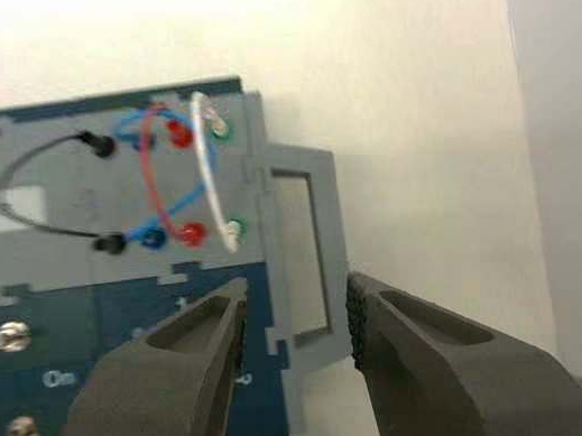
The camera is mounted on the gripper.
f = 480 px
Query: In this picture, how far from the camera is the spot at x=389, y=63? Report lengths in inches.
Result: 14.6 in
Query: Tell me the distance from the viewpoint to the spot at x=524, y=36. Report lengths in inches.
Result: 14.2 in
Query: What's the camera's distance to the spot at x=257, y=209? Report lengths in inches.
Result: 10.8 in
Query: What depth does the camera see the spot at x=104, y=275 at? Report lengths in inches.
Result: 10.6 in
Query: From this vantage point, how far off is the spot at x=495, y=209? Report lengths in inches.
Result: 14.6 in
